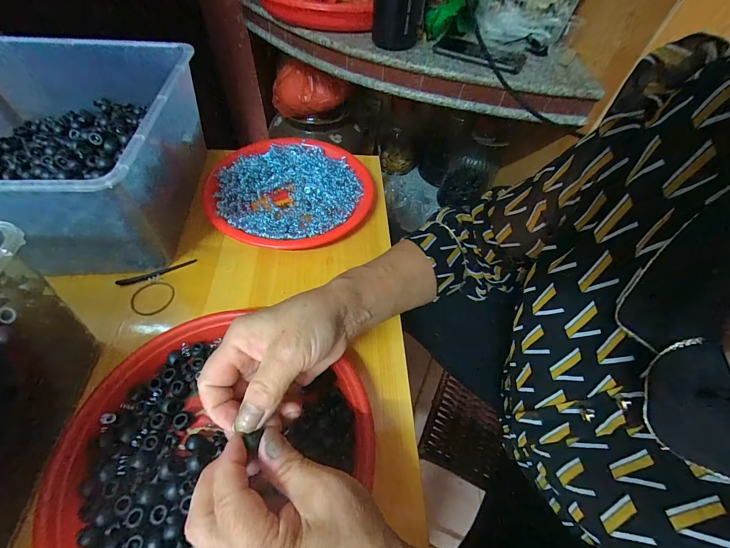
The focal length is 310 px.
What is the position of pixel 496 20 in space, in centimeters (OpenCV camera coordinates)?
(27.5, -53.2, 65.6)

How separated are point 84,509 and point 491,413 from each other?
0.471 m

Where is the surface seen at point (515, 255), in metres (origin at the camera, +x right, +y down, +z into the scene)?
(0.144, -0.018, 0.299)

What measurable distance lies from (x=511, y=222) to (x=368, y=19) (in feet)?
1.908

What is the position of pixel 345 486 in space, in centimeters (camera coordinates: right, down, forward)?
(-1.1, 12.2, 18.0)

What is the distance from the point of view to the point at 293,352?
19.9cm

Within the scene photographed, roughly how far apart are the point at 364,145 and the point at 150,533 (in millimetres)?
1237

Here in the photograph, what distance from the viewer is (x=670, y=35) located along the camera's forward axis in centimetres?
44.5

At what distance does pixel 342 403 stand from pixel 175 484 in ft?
0.455

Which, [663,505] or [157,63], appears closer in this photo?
[663,505]

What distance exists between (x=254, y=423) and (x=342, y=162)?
39.2 centimetres

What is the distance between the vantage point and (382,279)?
0.900 ft

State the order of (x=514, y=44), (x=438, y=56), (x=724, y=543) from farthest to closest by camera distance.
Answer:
(x=514, y=44)
(x=438, y=56)
(x=724, y=543)

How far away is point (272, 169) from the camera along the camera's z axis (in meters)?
0.463

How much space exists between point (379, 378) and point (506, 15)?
0.781 metres

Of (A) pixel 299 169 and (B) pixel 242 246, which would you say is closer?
(B) pixel 242 246

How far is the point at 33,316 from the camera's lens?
0.763 ft

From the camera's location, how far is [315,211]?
16.99 inches

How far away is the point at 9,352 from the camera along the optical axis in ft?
0.704

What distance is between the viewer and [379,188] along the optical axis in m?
0.469

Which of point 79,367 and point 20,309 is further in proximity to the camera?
point 79,367

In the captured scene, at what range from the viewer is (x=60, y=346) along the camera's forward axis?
0.826ft

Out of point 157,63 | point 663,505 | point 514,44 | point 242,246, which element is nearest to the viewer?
point 663,505
